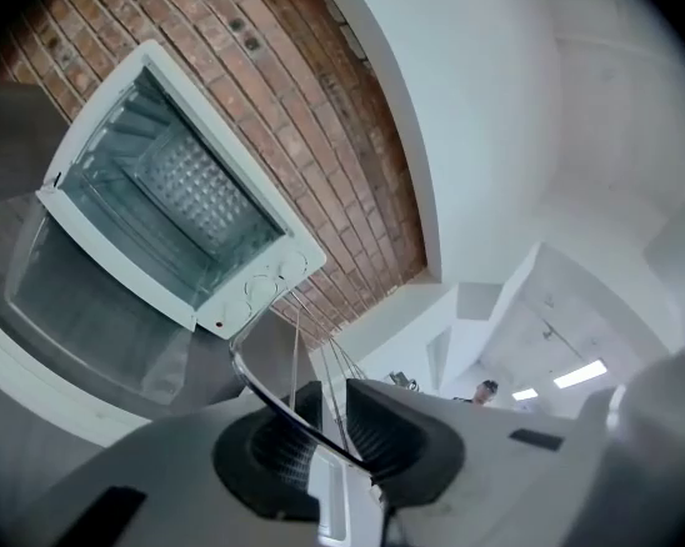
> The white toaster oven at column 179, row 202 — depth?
That's 35.7 cm.
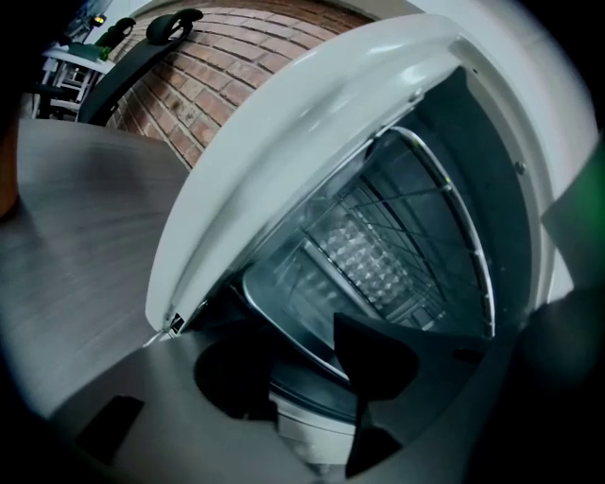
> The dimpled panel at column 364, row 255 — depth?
That's 28.1 cm.
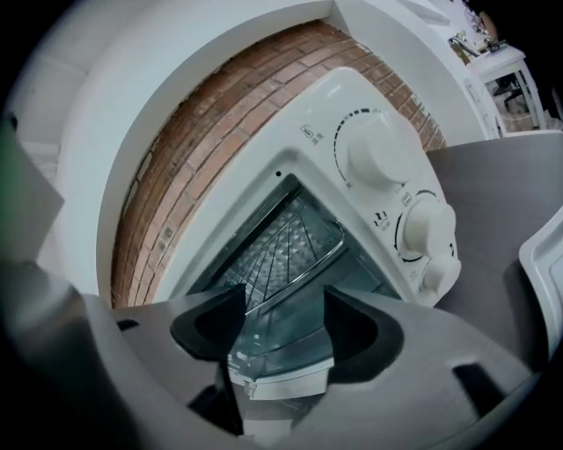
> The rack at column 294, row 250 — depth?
That's 35.4 cm.
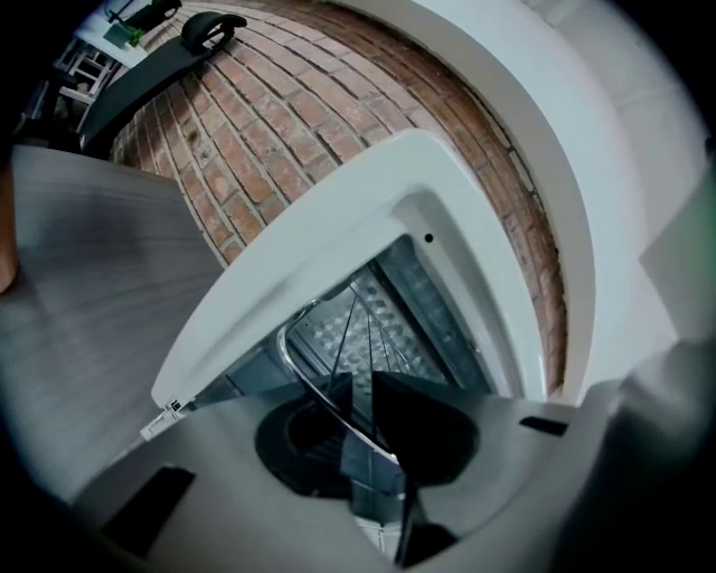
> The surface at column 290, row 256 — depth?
That's 4.9 cm.
